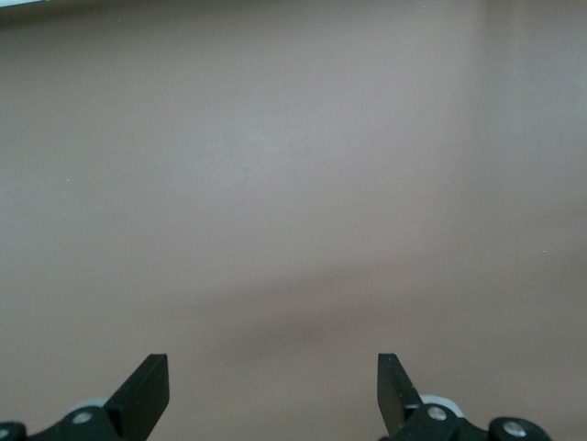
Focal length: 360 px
**Question:** Which is at a greater distance from the camera, pixel x=19, y=322 or pixel x=149, y=359?
**Answer:** pixel x=19, y=322

**Question:** Let me know the depth of pixel x=355, y=272. Roughly is fine.
**Answer:** 25 inches

**Question:** what is distance of pixel x=275, y=238 to the camera
Roughly is fine.
**Answer:** 24 inches

**Question:** Give me the range from the camera to pixel x=97, y=349. Roughly is fine.
**Answer:** 25 inches

**Question:** Estimate the camera's range to pixel x=459, y=130. Roughly is fine.
**Answer:** 24 inches

**Question:** the depth at pixel x=261, y=344? Roughly is fine.
**Answer:** 25 inches

